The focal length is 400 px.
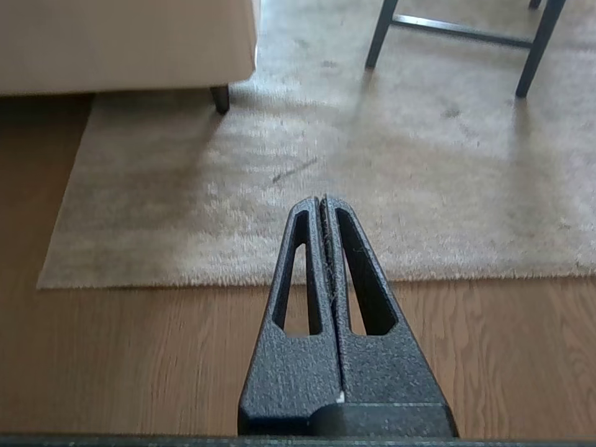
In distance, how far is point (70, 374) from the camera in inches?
27.28

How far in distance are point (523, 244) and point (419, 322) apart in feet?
0.882

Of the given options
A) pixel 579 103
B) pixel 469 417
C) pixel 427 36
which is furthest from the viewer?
pixel 427 36

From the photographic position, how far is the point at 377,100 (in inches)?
38.60

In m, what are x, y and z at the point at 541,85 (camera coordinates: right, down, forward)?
(0.596, -0.337, 0.991)

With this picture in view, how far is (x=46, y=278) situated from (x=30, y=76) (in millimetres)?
407

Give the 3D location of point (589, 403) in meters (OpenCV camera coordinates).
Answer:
(0.474, 0.294, 0.657)

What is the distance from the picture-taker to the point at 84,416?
0.660 meters

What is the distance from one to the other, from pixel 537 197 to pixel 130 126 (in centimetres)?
92.8

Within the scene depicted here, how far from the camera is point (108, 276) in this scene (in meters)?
0.772

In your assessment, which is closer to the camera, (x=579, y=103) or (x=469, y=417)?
(x=469, y=417)

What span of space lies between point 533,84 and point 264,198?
2.382 ft

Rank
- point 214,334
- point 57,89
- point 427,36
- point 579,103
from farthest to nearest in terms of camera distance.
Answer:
point 427,36
point 579,103
point 57,89
point 214,334

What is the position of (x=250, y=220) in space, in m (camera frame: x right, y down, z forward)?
(-0.099, -0.007, 0.825)

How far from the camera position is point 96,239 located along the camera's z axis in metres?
0.812

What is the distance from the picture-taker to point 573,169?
870 mm

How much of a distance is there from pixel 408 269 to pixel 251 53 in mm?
510

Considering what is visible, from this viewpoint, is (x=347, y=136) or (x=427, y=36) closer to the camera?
(x=347, y=136)

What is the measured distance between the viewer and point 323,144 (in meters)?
0.917

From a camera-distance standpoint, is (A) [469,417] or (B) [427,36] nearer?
(A) [469,417]

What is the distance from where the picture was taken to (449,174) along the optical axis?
0.870m

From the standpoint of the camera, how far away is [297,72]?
1033 millimetres

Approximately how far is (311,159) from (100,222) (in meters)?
0.472
